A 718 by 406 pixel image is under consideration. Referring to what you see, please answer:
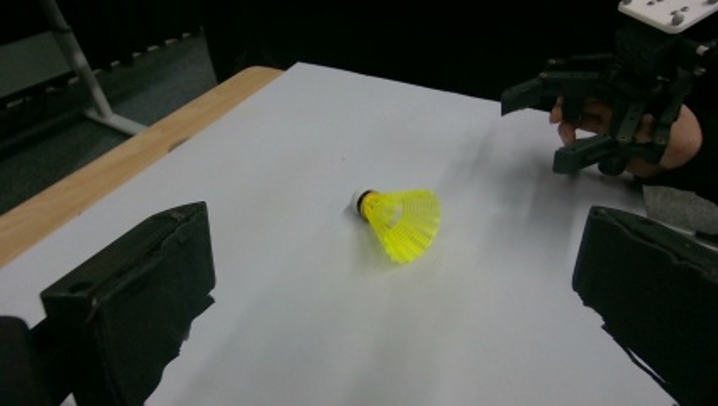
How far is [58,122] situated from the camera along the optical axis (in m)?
1.748

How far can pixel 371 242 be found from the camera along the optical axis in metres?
0.331

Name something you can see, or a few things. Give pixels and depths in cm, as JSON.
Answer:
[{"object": "shuttlecock", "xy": [395, 222], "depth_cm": 32.3}]

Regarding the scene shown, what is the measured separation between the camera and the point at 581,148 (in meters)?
0.273

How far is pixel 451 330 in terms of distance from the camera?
0.883 ft

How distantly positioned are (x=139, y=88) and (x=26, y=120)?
0.527m

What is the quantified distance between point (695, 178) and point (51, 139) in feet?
7.107

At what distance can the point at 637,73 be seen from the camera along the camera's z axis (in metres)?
0.295

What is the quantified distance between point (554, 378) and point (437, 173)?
22.4 cm

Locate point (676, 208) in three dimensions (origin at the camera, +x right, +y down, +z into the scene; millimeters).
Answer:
(312, 5, 358)

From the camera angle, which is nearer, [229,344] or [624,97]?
[229,344]

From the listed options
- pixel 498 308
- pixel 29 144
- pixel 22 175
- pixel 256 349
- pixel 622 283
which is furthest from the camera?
pixel 29 144

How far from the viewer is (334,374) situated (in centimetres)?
24.5

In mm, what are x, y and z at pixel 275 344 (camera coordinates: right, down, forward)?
(-60, 100, 260)

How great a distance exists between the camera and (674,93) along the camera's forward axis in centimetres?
28.0

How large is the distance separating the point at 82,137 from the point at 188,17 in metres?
1.239

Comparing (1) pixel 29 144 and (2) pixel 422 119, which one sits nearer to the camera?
(2) pixel 422 119

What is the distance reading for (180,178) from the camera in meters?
0.394
